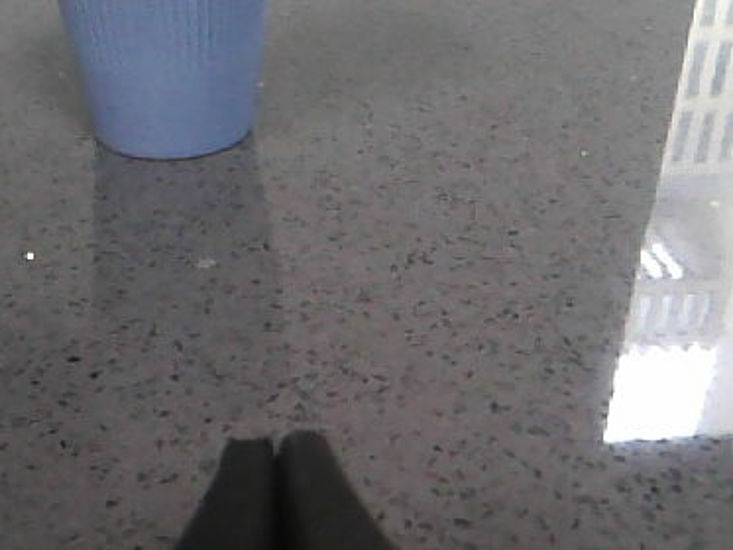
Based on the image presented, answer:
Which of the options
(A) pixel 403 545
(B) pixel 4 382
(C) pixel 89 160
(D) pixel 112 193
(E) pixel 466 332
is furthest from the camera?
(C) pixel 89 160

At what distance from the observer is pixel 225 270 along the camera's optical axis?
26.5 cm

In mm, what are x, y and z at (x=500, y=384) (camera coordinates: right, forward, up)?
(31, 229, -25)

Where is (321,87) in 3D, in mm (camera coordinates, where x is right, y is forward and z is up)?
(-18, 383, 75)

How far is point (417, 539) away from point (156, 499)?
52 millimetres

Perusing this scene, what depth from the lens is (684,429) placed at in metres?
0.221

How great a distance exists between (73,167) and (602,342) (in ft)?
0.585

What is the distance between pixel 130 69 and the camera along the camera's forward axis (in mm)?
302

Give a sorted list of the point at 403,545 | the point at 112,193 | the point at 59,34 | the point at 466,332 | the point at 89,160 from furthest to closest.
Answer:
1. the point at 59,34
2. the point at 89,160
3. the point at 112,193
4. the point at 466,332
5. the point at 403,545

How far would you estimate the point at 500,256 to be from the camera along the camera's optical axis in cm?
27.8

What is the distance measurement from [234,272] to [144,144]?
79 mm

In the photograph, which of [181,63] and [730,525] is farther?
[181,63]

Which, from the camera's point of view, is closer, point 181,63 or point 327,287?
point 327,287

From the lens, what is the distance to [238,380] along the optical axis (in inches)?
8.84

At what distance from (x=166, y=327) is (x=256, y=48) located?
0.129 m

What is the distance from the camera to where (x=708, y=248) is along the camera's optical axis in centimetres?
29.0

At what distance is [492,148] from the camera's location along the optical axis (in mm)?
339

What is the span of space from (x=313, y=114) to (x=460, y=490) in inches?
7.64

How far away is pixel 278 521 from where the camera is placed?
98 mm

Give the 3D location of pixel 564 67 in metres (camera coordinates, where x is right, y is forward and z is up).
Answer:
(0.082, 0.411, 0.086)

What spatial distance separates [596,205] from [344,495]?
0.747 feet

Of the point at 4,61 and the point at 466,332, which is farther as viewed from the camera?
the point at 4,61

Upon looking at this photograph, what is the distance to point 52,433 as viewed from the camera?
20.5 cm
